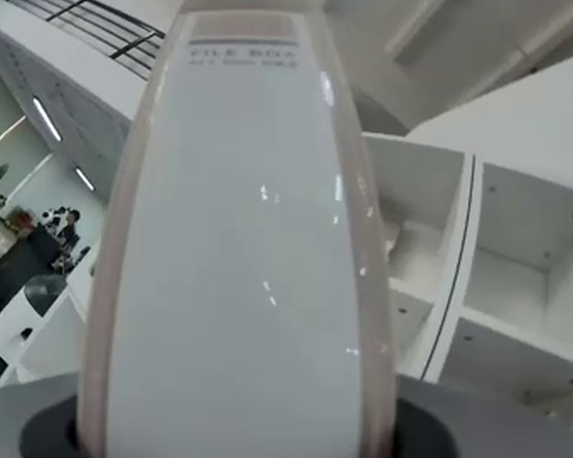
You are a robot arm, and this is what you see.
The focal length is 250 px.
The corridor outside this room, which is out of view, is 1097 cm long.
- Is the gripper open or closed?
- Open, around the large object
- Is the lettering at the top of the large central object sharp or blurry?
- Blurry
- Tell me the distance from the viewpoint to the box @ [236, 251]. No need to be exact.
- roughly 6 cm
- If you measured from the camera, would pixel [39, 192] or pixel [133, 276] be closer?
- pixel [133, 276]
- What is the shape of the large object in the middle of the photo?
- Roughly rectangular with rounded corners
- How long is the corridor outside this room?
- 1097 cm
